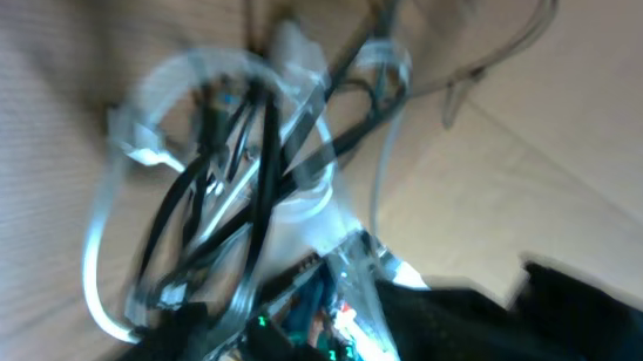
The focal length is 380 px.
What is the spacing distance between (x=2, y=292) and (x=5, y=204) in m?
0.05

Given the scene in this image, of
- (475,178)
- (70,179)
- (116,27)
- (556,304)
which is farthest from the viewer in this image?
(475,178)

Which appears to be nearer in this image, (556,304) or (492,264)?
(556,304)

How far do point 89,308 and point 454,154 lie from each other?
81.0cm

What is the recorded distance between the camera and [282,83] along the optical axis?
20.3 centimetres

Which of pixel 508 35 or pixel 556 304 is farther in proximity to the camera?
pixel 508 35

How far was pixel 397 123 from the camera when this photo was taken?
1.637ft

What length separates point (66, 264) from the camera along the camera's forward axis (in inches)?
6.74

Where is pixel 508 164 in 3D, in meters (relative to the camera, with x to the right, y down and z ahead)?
(0.400, -0.034, 0.835)

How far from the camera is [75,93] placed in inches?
4.62

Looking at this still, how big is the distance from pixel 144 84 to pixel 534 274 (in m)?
0.19

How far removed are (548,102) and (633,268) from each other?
363 millimetres

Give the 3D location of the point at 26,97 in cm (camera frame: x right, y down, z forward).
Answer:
(-8.6, -2.4, 10.6)

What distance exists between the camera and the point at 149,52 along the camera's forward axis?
0.13m

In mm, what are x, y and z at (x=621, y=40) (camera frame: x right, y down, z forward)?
(535, -251, 705)

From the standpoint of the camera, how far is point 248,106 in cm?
18.9

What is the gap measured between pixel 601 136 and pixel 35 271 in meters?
0.89

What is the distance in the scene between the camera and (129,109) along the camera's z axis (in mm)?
139

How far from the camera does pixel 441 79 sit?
1.701 ft

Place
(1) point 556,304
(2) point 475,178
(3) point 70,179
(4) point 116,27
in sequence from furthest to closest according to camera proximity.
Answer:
(2) point 475,178 > (1) point 556,304 > (3) point 70,179 > (4) point 116,27

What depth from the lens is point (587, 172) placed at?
0.77 metres

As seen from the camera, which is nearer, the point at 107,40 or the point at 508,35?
the point at 107,40

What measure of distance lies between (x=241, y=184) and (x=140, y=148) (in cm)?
5.7
